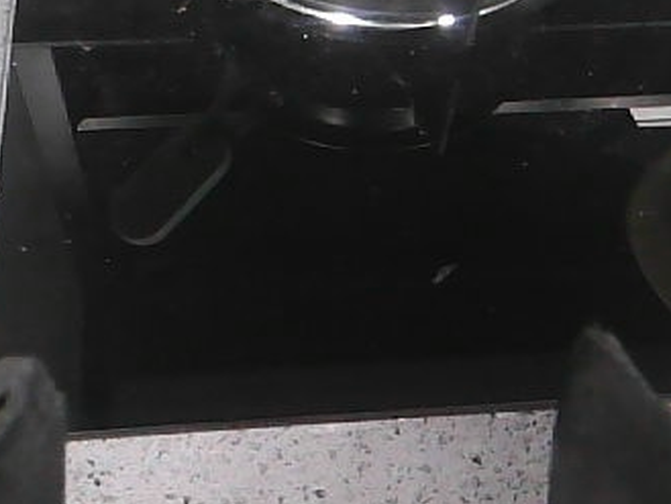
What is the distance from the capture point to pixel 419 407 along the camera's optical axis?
0.30m

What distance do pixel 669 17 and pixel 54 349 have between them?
0.859 ft

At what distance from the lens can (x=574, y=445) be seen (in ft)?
0.37

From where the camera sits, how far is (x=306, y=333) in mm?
314

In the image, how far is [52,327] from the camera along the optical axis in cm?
31.1

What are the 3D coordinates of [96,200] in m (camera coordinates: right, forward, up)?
(-0.080, 0.334, 0.017)

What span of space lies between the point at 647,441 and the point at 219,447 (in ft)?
0.70

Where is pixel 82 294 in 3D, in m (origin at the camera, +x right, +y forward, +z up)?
(-0.080, 0.317, -0.013)

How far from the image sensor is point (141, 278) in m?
0.32

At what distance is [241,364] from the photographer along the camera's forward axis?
0.31m

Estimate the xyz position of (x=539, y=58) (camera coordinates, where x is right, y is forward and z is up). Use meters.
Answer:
(0.077, 0.376, 0.073)

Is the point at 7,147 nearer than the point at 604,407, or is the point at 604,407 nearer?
the point at 604,407

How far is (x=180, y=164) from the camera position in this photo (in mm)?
343

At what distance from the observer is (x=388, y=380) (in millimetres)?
308

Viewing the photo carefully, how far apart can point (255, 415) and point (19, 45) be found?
169 mm

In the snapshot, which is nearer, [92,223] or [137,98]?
[92,223]

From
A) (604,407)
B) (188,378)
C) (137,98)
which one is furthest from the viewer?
(137,98)

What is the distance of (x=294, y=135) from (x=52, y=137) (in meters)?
0.08

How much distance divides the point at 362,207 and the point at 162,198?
0.07 m

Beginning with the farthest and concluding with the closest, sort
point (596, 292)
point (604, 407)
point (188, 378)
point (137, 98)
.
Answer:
point (137, 98) > point (596, 292) > point (188, 378) > point (604, 407)

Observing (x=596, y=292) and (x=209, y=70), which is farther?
(x=209, y=70)

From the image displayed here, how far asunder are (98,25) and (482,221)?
162 millimetres

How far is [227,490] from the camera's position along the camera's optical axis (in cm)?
28.9
